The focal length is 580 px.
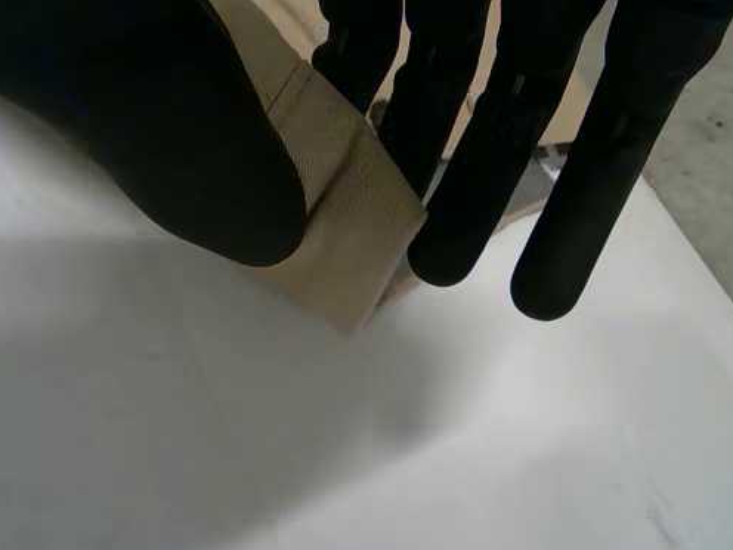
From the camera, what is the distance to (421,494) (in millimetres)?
150

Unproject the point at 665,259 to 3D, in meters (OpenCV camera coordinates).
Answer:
(0.232, -0.012, 0.449)

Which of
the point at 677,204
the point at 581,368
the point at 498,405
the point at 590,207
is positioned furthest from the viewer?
the point at 677,204

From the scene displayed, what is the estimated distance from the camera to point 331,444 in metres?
0.14

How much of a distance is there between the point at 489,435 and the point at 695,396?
0.20 meters

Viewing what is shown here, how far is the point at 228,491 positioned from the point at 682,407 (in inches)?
10.37

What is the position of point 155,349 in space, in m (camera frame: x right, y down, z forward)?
(-0.046, 0.016, 0.125)

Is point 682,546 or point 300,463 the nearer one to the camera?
point 300,463

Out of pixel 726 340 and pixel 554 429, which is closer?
pixel 554 429

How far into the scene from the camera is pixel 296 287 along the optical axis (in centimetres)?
15.6

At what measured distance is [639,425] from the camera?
9.93 inches

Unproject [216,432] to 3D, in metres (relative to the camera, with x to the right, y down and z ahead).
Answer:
(-0.032, 0.034, 0.123)

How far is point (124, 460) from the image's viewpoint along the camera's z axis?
0.11 metres

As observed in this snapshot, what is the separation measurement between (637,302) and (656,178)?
0.910 feet

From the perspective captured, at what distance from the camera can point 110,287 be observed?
12.7 centimetres

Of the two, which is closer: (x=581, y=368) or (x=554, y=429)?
(x=554, y=429)

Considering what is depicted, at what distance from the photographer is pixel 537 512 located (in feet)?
0.58

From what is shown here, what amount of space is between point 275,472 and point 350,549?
0.080 ft

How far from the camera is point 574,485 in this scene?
0.642ft

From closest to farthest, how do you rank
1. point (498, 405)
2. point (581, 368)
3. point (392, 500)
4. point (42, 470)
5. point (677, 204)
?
point (42, 470) < point (392, 500) < point (498, 405) < point (581, 368) < point (677, 204)

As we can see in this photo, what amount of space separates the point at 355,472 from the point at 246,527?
0.110 ft

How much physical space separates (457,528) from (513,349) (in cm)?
8.5

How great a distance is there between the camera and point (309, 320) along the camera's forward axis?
0.16m
